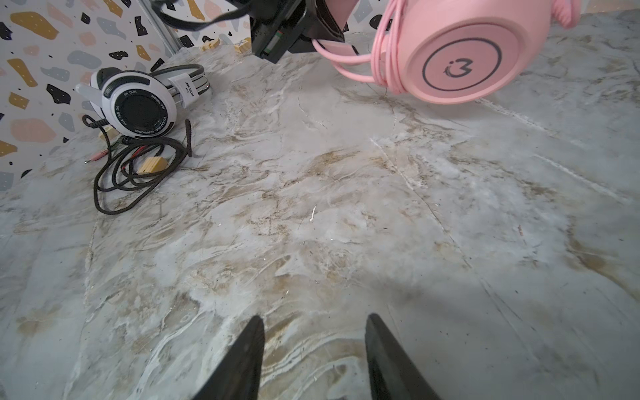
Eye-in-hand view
Do I correct left or right to get aligned with the white headset near (134, 99)? Reply in plain English. For alignment with the white headset near (134, 99), the direction of travel is left.
Is the pink headset near (456, 47) positioned to the left or right of the gripper in this frame? Reply in plain English. To center on the pink headset near (456, 47), the arm must translate right.
How far is the wooden block near (154, 164) from where the fingertips are? Reply in plain English. Distance from the claw tips to the wooden block near (154, 164) is estimated at 35.1 centimetres.
How far is the pink headset near (456, 47) beyond where the jaws currently end, along the gripper axis? Reply in plain English. The pink headset near (456, 47) lies ahead of the gripper tips, along the gripper axis, by 13.5 centimetres.
How far forward of the tool tip is the white headset near (134, 99), along the tool axis? Reply in plain English. Counting only the direction the gripper points, the white headset near (134, 99) is ahead of the jaw tips by 30.9 centimetres.
